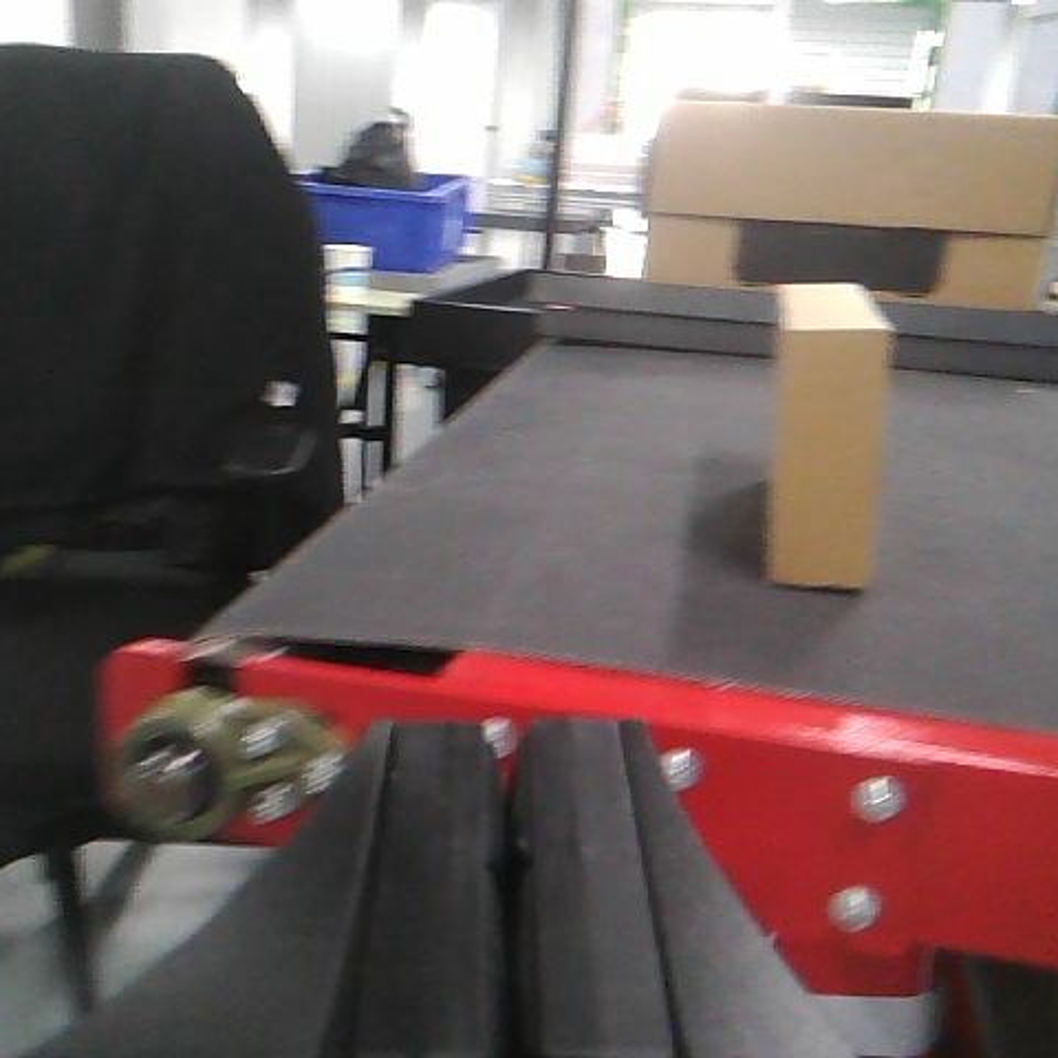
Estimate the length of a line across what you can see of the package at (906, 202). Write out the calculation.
Physical size ≈ 50.0 cm
Endpoints: (650, 183), (1054, 214)
Size in the image = sqrt((1054 - 650)^2 + (214 - 183)^2) = 405 px
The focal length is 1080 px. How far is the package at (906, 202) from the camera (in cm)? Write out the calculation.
Depth = focal length * physical size / size in the image = 1080 * 50.0 / 405 = 133.3 cm
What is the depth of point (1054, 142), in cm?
132.6
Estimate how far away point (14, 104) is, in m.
1.398
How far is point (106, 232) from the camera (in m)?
1.387
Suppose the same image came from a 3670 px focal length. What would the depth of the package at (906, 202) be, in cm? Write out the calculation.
Depth = focal length * physical size / size in the image = 3670 * 50.0 / 405 = 453.1 cm
